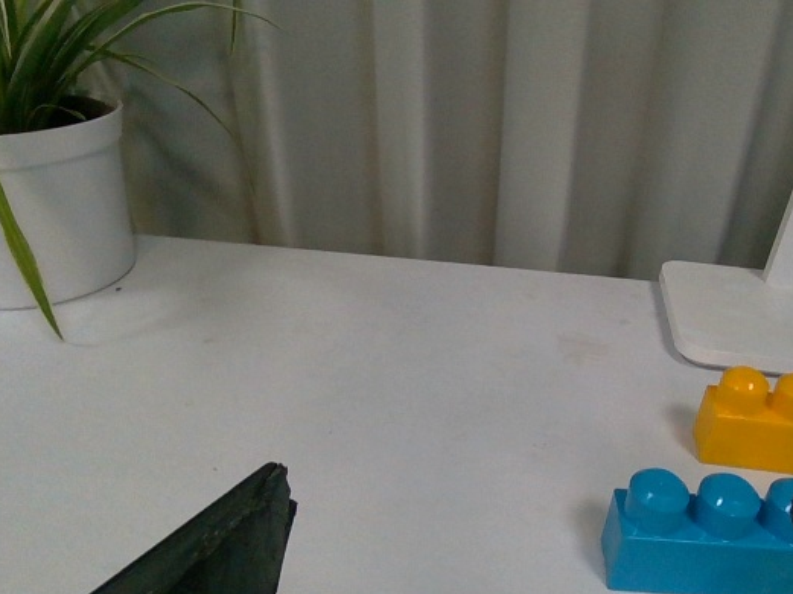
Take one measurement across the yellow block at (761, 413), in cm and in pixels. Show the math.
True size ≈ 5.8 cm
Opposite edges: (754, 469), (766, 378)
Size in the image = √((766 − 754)² + (469 − 378)²) = 92 px
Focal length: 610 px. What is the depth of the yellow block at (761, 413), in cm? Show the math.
Depth = focal length × true size / size in the image = 610 × 5.8 / 92 = 38.5 cm
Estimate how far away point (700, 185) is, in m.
0.590
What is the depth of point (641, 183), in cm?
62.3
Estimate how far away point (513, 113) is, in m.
0.576
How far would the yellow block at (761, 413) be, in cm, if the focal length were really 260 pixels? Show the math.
Depth = focal length × true size / size in the image = 260 × 5.8 / 92 = 16.4 cm
